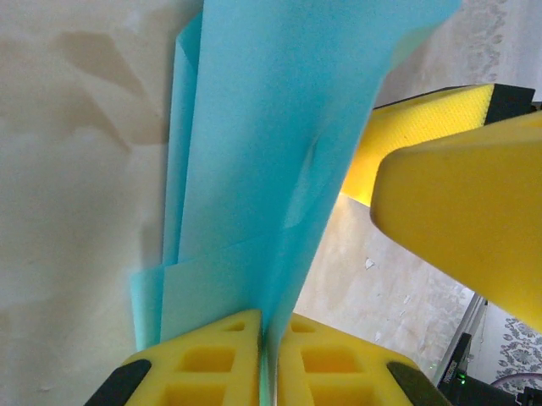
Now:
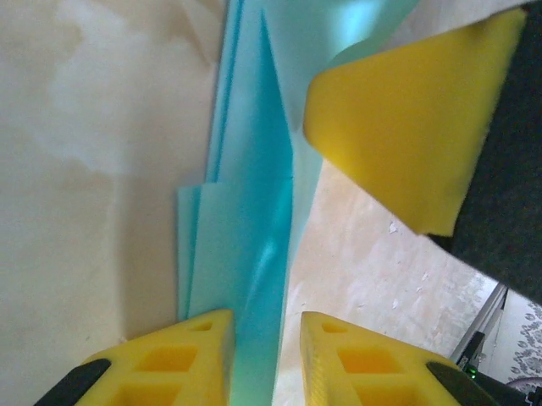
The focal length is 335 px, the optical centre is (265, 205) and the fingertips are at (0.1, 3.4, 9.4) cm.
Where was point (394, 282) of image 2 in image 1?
[375, 315]
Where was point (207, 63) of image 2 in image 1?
[127, 145]
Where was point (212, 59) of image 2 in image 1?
[136, 141]
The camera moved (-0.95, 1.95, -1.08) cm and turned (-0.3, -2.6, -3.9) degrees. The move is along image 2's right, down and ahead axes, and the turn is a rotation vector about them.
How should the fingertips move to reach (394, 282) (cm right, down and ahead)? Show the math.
In image 1: (375, 315)
Lens distortion: small
Without the rotation = (375, 315) rotated by (0.3, 2.6, 3.9) degrees = (384, 323)
Shift in y = 323 - 282 = 41 px
Pixels from centre = 323 - 205 = 118 px
Depth = (focal length * move down - pixels from centre * move ahead) / shift = (335 * 1.95 - 118 * (-1.08)) / 41 = (653.25 - (-127.44)) / 41 = 780.69 / 41 = 19.0 cm
Right of the camera = (x - centre x) * depth / focal length = (394 - 265) * 19.0 / 335 = 7.3 cm
Down from the camera = (y - centre y) * depth / focal length = (282 - 205) * 19.0 / 335 = 4.4 cm
From the fingertips = (right, down, depth) - fingertips = (7.3, 4.4, 19.0) - (0.1, 3.4, 9.4) = (7.2, 1.0, 9.6) cm
Between the fingers? no
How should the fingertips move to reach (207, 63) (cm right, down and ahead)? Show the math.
In image 1: (127, 145)
Lens distortion: small
Without the rotation = (127, 145) rotated by (0.3, 2.6, 3.9) degrees = (149, 136)
Shift in y = 136 - 63 = 73 px
Pixels from centre = 136 - 205 = -69 px
Depth = (focal length * move down - pixels from centre * move ahead) / shift = (335 * 1.95 - (-69) * (-1.08)) / 73 = (653.25 - 74.52) / 73 = 578.73 / 73 = 7.9 cm
Right of the camera = (x - centre x) * depth / focal length = (207 - 265) * 7.9 / 335 = -1.4 cm
Down from the camera = (y - centre y) * depth / focal length = (63 - 205) * 7.9 / 335 = -3.3 cm
From the fingertips = (right, down, depth) - fingertips = (-1.4, -3.3, 7.9) - (0.1, 3.4, 9.4) = (-1.5, -6.7, -1.5) cm
Between the fingers? no
